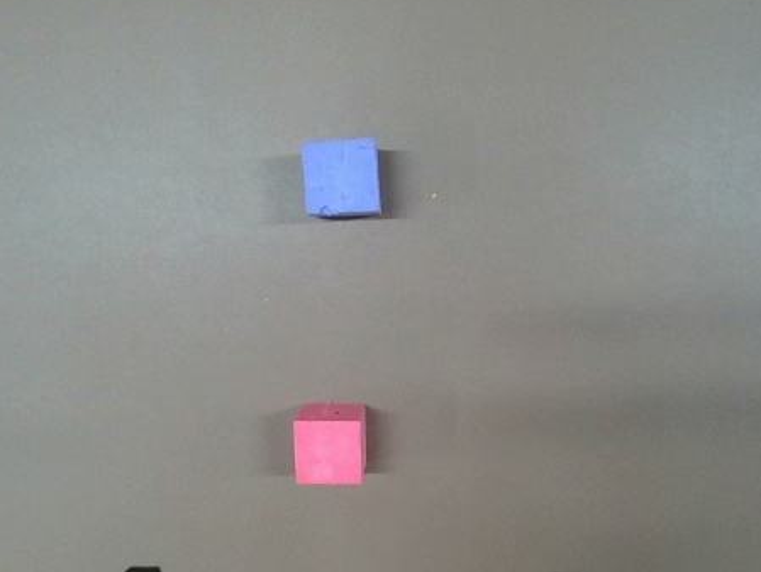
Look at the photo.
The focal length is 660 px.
Measured across, the pinkish-red cube at (331, 430) comes to 6.2cm.
The width of the purple-blue cube at (338, 167) is 6.2cm.
The distance from the pinkish-red cube at (331, 430) to the purple-blue cube at (338, 167) is 22.5cm.
